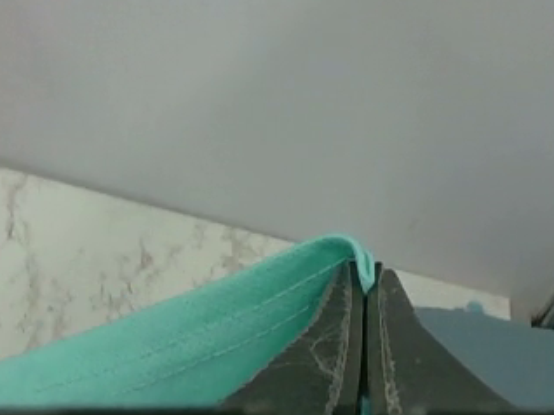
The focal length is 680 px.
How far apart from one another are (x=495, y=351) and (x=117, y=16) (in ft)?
1.659

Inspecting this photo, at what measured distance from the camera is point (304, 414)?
0.246 ft

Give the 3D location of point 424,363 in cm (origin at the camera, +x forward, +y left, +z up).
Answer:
(9.0, -2.0, -2.1)

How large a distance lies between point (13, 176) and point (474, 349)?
0.572 meters

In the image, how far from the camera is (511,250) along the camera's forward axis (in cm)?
79.8

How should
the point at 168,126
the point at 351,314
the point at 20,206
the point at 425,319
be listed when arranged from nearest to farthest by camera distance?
1. the point at 351,314
2. the point at 425,319
3. the point at 168,126
4. the point at 20,206

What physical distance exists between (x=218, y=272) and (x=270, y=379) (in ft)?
2.383

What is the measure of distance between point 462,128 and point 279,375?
0.644 meters

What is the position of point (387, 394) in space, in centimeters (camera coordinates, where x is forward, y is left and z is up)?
(8.0, -1.3, -2.2)

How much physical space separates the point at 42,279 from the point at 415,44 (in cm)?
46.1

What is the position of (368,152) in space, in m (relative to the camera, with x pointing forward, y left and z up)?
(0.743, -0.102, 0.060)

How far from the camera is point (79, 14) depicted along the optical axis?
70.1 centimetres

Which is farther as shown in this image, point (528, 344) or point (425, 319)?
point (425, 319)

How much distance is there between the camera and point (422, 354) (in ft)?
0.305

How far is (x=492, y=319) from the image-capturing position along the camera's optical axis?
70.6cm

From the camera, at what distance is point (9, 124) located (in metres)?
0.824

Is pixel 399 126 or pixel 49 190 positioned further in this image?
pixel 49 190

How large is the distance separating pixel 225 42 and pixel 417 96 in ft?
0.654

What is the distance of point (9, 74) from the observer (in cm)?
77.3

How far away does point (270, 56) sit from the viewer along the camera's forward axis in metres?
0.687

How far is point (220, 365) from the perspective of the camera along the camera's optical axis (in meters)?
0.168

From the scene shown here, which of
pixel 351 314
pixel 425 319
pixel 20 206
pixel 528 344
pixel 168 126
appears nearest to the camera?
pixel 351 314

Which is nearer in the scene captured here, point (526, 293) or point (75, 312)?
point (75, 312)
